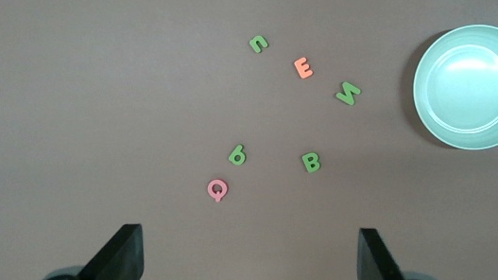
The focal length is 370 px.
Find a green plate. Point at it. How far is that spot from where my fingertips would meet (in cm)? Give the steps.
Where the fingertips would meet: at (251, 245), depth ≈ 16.4 cm
Green plate: at (478, 86), depth ≈ 59.9 cm
Forward = object depth − fingertip depth = 59.9 − 16.4 = 43.5 cm
Right of the fingertips ≈ 34.7 cm
Down from the fingertips ≈ -9.6 cm
Straight-line distance = √(forward² + right² + down²) = √(43.5² + 34.7² + (-9.6)²) = 56.5 cm
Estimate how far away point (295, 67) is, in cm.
61.1
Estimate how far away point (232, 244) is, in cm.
63.9
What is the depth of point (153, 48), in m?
0.617
